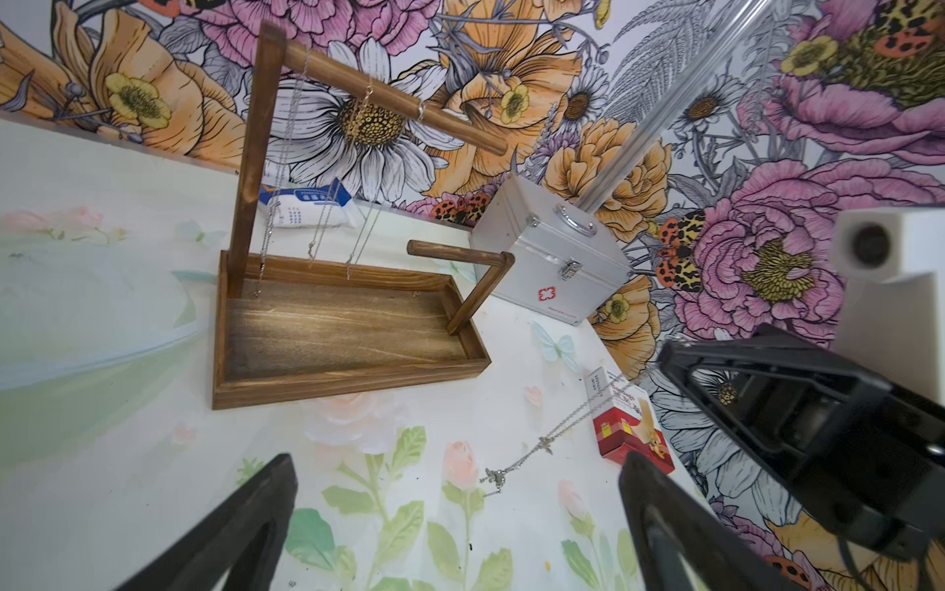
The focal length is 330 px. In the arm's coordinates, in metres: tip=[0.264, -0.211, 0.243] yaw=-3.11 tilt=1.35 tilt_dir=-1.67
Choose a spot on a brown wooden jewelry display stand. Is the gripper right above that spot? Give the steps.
Brown wooden jewelry display stand: pixel (330, 335)
Where the gripper would land: below the picture
Gap right in the picture ≈ -0.038 m
Gap up in the picture ≈ 0.216 m
Picture right, in the arm's axes = (cos(yaw), sin(yaw)) = (cos(-3.11), sin(-3.11)) = (-1.000, -0.032)
Picture up, in the arm's axes = (-sin(yaw), cos(yaw)) = (0.032, -1.000)
Move = gap right * picture right + gap up * picture up = -0.038 * (-1.000, -0.032) + 0.216 * (0.032, -1.000) = (0.045, -0.215) m
Target = tip + move = (0.264, -0.211) + (0.045, -0.215) = (0.309, -0.426) m
Distance to move = sqrt(0.045^2 + (-0.215)^2) = 0.220 m
Lined up (within 0.02 m)? 0.220 >= 0.02, so no
